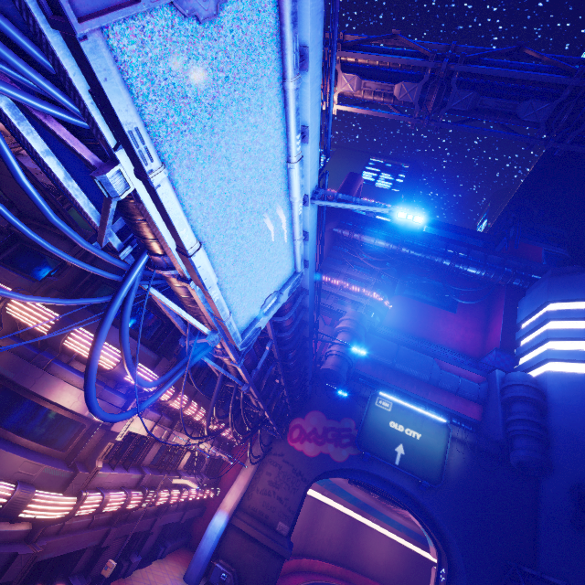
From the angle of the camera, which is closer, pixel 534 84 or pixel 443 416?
pixel 534 84

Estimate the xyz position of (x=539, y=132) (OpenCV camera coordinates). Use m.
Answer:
(10.16, -6.55, 12.02)

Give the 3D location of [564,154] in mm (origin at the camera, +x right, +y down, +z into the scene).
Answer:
(48925, -24915, 52625)

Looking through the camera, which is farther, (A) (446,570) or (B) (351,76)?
(A) (446,570)

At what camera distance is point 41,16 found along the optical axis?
8.69 ft

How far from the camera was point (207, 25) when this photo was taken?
3283 mm

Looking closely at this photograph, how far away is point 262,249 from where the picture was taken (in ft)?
21.8

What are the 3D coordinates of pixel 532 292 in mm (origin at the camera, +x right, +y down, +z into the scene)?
(30787, -59, 37531)

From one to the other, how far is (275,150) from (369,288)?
44254mm

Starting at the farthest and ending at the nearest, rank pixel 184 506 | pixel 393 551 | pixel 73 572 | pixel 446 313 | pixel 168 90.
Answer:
pixel 393 551, pixel 446 313, pixel 184 506, pixel 73 572, pixel 168 90

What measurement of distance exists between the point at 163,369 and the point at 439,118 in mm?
16626

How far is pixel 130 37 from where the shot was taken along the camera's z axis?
9.02ft

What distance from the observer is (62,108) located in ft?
12.1

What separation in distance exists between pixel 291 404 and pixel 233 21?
26.0 metres

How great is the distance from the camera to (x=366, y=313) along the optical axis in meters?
46.0

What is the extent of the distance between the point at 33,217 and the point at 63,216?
2.93 meters

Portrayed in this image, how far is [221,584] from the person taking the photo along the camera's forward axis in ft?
68.2

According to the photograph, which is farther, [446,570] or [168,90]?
[446,570]

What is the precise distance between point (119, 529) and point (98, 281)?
1237 centimetres

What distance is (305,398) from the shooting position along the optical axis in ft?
91.2

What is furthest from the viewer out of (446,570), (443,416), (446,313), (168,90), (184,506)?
(446,313)

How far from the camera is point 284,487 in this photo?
25609 mm

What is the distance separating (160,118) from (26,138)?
269cm
